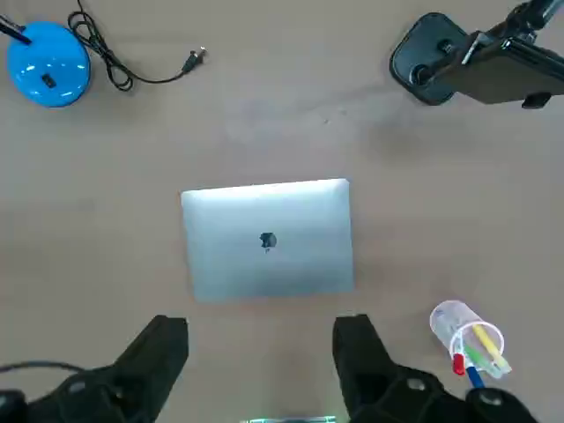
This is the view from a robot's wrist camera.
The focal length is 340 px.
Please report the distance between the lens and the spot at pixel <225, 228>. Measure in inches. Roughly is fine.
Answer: About 25 in.
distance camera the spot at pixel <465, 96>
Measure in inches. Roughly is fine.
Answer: It's 23 in away.
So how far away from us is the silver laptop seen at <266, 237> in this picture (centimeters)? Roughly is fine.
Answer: Depth: 63 cm.
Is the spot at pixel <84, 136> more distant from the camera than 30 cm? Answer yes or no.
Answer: Yes
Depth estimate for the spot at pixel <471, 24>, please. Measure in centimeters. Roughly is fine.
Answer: About 57 cm from the camera.
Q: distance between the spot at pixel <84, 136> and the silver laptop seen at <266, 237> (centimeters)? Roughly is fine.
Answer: Straight line: 38 cm.
